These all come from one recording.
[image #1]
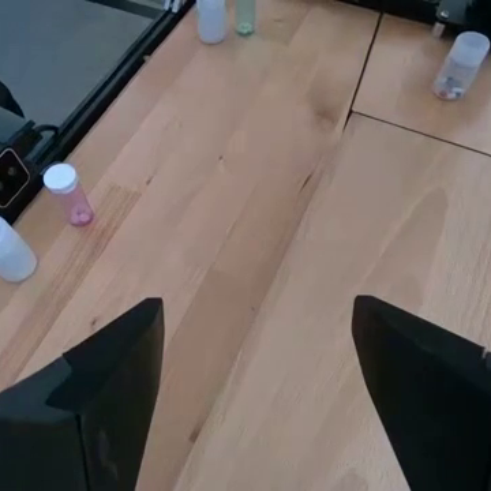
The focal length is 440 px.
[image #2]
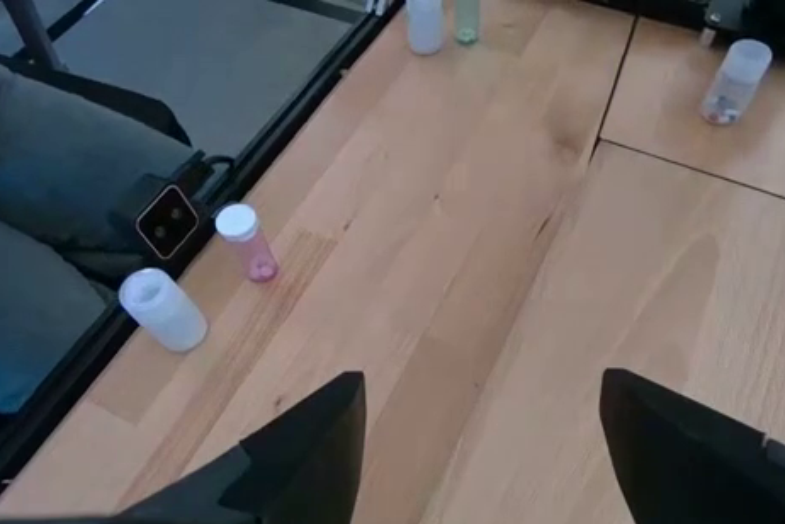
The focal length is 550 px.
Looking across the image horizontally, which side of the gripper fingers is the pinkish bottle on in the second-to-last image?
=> left
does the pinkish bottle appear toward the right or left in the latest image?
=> left
